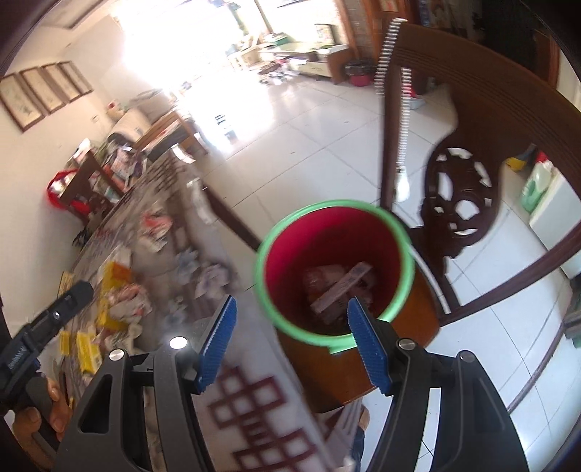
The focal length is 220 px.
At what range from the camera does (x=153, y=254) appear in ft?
1.250

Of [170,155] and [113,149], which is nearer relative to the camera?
[170,155]

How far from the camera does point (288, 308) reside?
411 mm

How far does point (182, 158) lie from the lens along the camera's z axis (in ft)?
1.790

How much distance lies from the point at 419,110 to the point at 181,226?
190.3 cm

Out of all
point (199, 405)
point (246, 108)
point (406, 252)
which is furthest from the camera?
point (246, 108)

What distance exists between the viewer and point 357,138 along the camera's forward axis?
1.411 meters

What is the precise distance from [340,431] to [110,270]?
53.0cm

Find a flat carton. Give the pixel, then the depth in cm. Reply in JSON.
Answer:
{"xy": [341, 287], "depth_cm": 45.8}

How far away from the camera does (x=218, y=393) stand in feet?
0.721

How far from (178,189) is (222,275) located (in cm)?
27.0

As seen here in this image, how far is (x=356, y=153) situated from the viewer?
1.347 metres

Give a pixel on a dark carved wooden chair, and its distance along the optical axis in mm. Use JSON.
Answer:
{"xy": [461, 196], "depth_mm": 275}

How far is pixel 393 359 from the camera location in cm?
6.8

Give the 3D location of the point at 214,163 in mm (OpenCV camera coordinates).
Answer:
(-714, -745, 1875)

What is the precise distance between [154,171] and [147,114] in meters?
3.048

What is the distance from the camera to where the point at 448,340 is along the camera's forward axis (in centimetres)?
70.9

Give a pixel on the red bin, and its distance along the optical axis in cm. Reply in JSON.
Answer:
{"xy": [334, 268], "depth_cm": 48.9}

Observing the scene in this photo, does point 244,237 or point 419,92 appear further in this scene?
point 419,92

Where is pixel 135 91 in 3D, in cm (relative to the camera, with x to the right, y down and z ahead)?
(-240.1, -236.4, 217.8)
